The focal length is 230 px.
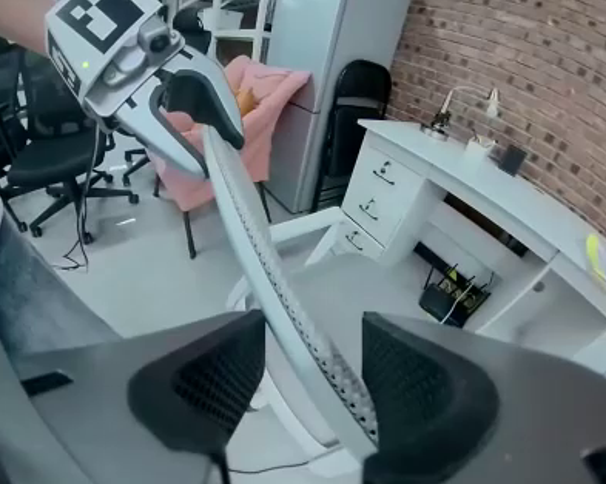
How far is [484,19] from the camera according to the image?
0.627 meters

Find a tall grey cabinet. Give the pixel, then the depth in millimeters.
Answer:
(332, 59), 856 millimeters

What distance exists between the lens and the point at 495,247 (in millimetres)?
986

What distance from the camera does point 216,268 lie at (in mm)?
1146

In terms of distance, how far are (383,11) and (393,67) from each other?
1.296 feet

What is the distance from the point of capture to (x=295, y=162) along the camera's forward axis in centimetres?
126.5

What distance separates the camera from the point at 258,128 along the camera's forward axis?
3.148 ft

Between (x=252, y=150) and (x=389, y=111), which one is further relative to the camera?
(x=389, y=111)

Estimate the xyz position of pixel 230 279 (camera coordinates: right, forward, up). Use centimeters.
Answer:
(-35.1, 112.3, -18.9)

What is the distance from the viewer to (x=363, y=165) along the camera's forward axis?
0.982 meters

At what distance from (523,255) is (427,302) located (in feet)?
1.831

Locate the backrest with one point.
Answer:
(245, 215)

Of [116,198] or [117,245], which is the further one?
[116,198]

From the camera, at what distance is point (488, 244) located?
101.7cm

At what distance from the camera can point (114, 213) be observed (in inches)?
48.96

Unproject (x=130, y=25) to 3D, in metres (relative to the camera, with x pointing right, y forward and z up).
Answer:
(-0.149, 0.116, 0.170)

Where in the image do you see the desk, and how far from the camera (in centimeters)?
(501,198), 60.1 centimeters

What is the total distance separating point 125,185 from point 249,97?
1150mm

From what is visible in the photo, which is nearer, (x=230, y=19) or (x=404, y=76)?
(x=404, y=76)

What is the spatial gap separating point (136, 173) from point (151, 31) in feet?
6.106
